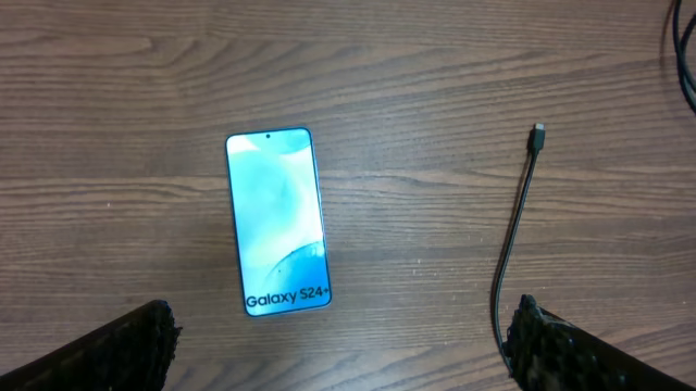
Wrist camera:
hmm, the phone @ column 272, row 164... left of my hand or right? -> In this image, the phone sits on the gripper's left.
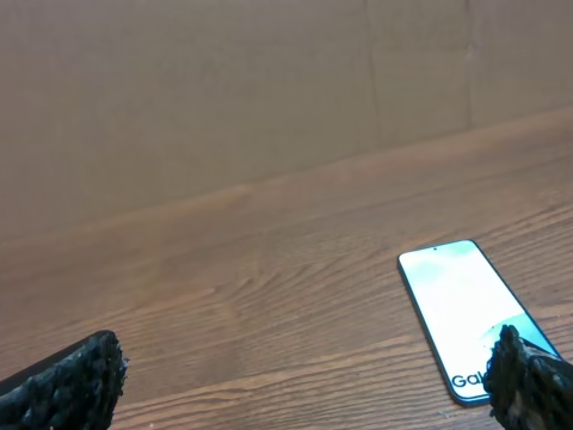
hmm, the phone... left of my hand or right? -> In this image, the phone sits on the gripper's right.
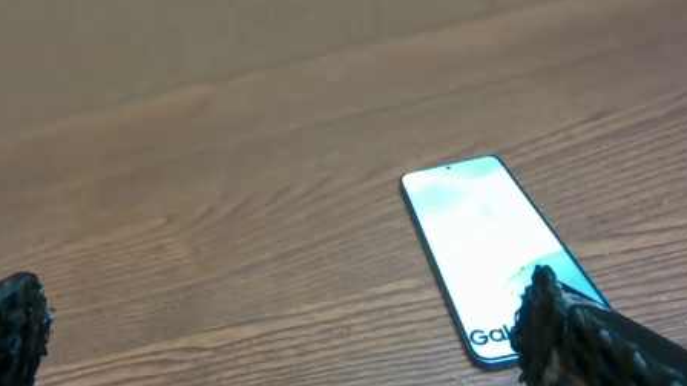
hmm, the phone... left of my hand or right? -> In this image, the phone sits on the gripper's right.
